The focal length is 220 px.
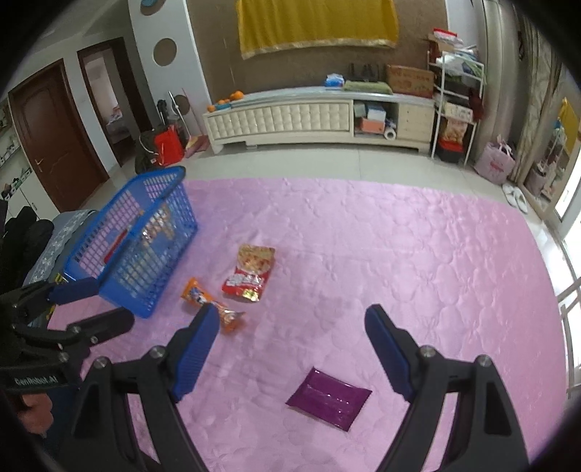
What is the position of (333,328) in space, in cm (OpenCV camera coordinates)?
(5.1, 9.8, 25.2)

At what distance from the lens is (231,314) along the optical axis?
26.5cm

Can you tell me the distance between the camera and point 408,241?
318 millimetres

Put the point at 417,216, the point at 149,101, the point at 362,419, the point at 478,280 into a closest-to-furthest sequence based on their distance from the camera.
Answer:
the point at 362,419
the point at 478,280
the point at 417,216
the point at 149,101

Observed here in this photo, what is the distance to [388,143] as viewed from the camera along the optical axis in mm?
1322

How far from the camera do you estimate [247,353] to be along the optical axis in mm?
242

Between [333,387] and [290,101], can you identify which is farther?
[290,101]

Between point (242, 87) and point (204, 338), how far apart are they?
201.0 cm

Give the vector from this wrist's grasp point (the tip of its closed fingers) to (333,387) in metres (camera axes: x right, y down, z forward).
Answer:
(0.043, 0.113, 0.070)

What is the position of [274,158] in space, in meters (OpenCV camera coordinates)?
(-0.119, -0.601, 1.434)

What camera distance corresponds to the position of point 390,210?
36.9 centimetres

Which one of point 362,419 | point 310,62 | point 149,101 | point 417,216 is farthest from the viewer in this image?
point 149,101

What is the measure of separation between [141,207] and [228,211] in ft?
0.659

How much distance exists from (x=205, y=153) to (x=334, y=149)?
43.36 inches

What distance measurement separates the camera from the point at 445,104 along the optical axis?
0.924m

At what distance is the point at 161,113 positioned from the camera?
1558 mm

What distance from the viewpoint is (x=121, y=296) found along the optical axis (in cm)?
23.5

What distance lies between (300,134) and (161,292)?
143.2 cm

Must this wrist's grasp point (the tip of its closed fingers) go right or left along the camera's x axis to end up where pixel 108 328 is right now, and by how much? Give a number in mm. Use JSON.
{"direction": "left", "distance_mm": 114}

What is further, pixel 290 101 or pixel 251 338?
pixel 290 101

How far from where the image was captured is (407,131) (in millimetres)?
1216

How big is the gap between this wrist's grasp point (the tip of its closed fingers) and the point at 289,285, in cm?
17.2

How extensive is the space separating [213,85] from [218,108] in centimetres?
41.8

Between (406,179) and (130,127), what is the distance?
3.991 meters

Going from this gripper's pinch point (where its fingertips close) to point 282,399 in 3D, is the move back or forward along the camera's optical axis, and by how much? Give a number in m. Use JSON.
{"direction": "forward", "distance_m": 0.073}

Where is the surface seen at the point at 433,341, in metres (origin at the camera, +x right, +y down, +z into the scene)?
(0.173, 0.116, 0.214)

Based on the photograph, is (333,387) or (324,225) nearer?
(333,387)
